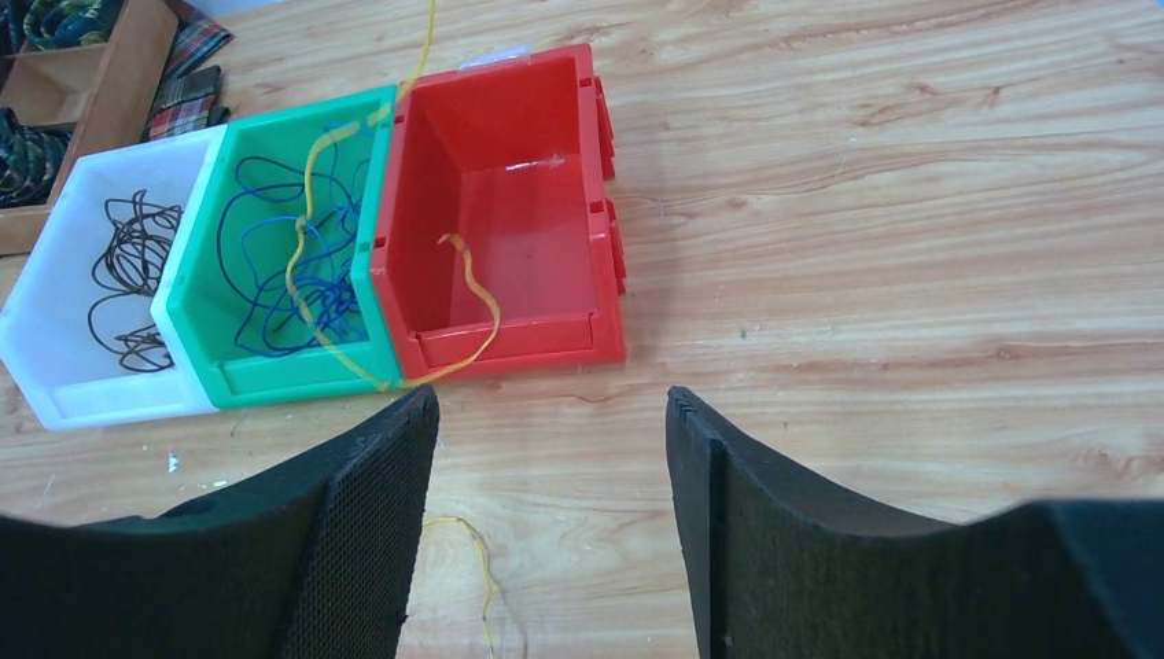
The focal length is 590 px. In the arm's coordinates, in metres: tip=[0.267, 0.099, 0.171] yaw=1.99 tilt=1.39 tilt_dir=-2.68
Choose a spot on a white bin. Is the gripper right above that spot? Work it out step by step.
White bin: pixel (83, 391)
Where the gripper would land: (641, 528)
Error right in the image ≈ -0.326 m
Error up in the image ≈ 0.082 m
Image right, in the arm's axes = (cos(yaw), sin(yaw)) = (cos(1.99), sin(1.99)) = (-0.407, 0.913)
Image up, in the arm's axes = (-sin(yaw), cos(yaw)) = (-0.913, -0.407)
Move = error right × image right + error up × image up = -0.326 × (-0.407, 0.913) + 0.082 × (-0.913, -0.407) = (0.058, -0.331) m
New position = tip + move = (0.267, 0.099) + (0.058, -0.331) = (0.325, -0.232) m
Distance to move = √(0.058² + (-0.331)²) = 0.336 m
Lined up (within 0.02 m)? 0.336 ≥ 0.02, so no
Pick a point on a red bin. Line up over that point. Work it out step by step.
Red bin: pixel (498, 170)
Where the gripper would land: (641, 528)
Error right in the image ≈ -0.086 m
Error up in the image ≈ 0.242 m
Image right, in the arm's axes = (cos(yaw), sin(yaw)) = (cos(1.99), sin(1.99)) = (-0.407, 0.913)
Image up, in the arm's axes = (-sin(yaw), cos(yaw)) = (-0.913, -0.407)
Move = error right × image right + error up × image up = -0.086 × (-0.407, 0.913) + 0.242 × (-0.913, -0.407) = (-0.186, -0.177) m
New position = tip + move = (0.267, 0.099) + (-0.186, -0.177) = (0.081, -0.078) m
Distance to move = √((-0.186)² + (-0.177)²) = 0.257 m
Lined up to begin with (within 0.02 m)? 0.257 ≥ 0.02, so no
